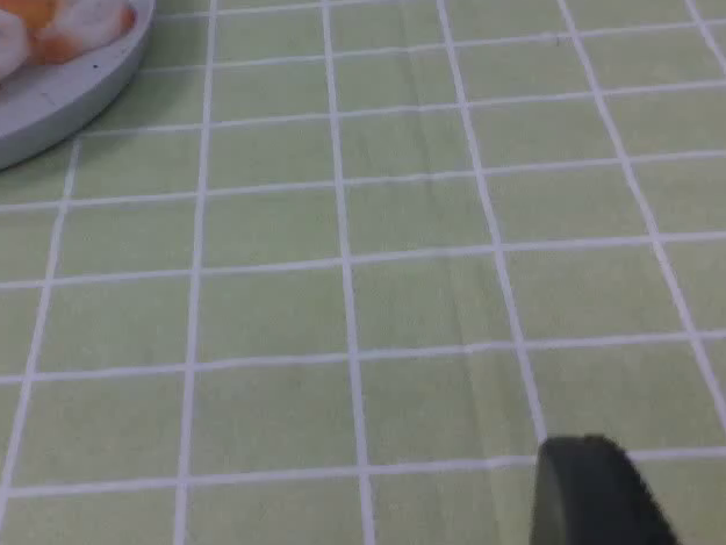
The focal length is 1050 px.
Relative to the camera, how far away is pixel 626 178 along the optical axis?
363 mm

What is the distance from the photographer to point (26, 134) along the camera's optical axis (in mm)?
367

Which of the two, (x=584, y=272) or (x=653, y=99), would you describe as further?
(x=653, y=99)

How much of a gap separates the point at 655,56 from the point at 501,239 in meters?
0.121

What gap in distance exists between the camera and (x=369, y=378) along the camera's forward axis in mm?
302

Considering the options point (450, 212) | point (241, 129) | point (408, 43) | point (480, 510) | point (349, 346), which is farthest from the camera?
point (408, 43)

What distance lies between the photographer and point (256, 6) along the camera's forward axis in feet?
1.486

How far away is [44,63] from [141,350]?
0.544 feet

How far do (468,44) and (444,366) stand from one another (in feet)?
0.555

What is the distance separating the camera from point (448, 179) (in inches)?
14.36

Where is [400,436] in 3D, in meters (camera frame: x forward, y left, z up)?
(0.288, -0.010, -0.044)

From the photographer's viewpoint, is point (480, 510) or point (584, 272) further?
point (584, 272)

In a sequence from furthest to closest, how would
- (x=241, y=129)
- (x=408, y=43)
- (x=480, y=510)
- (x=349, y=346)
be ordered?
(x=408, y=43)
(x=241, y=129)
(x=349, y=346)
(x=480, y=510)

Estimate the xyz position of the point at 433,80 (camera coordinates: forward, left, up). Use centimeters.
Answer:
(40.8, -2.7, 7.4)

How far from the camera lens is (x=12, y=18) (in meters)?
0.417

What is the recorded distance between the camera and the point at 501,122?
38.7 cm

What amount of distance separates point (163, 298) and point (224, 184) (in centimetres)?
5.8

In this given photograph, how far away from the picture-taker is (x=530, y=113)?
1.283 feet

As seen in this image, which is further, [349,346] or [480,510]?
[349,346]

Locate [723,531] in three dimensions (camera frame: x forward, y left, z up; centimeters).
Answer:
(26.7, -8.7, -6.3)

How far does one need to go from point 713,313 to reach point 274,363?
0.129 m

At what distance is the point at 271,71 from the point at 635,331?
0.182 metres

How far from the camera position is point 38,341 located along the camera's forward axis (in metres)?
0.315
